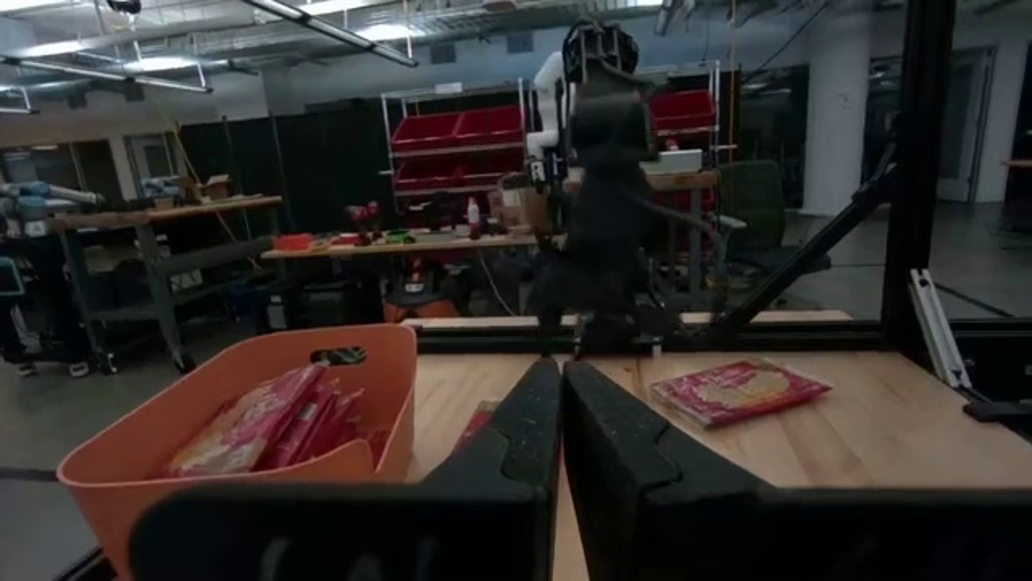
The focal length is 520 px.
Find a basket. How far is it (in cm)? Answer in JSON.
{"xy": [105, 470], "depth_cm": 33.8}
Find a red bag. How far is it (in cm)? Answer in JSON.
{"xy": [223, 451], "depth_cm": 37.2}
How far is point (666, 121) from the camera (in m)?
3.261
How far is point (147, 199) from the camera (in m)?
3.092
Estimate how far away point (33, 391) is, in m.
2.925
